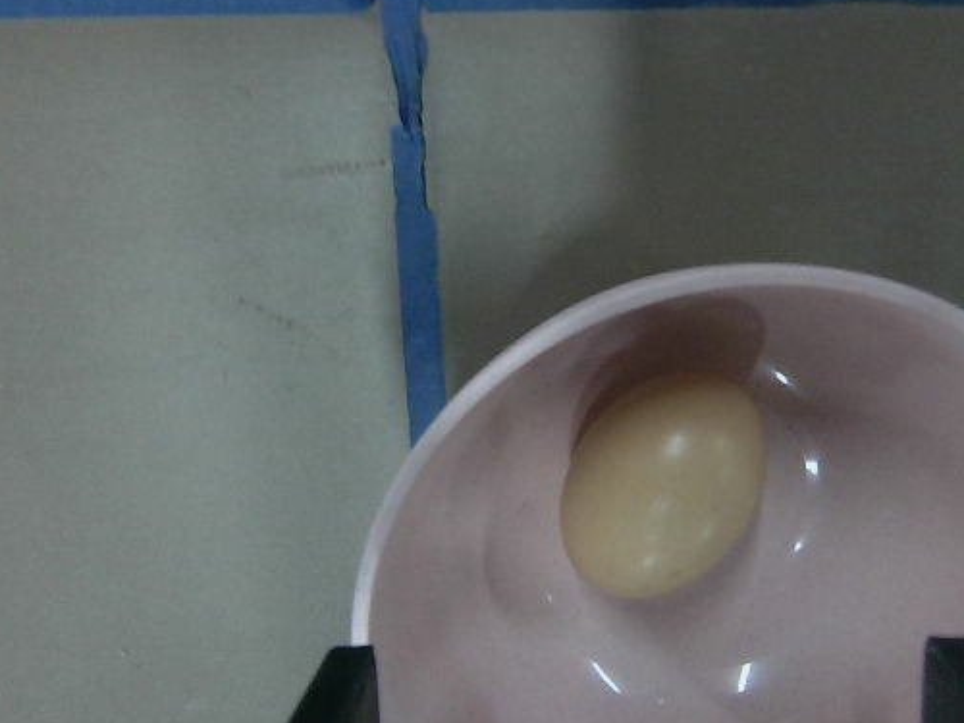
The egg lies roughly 4.2 cm from the fingertips.
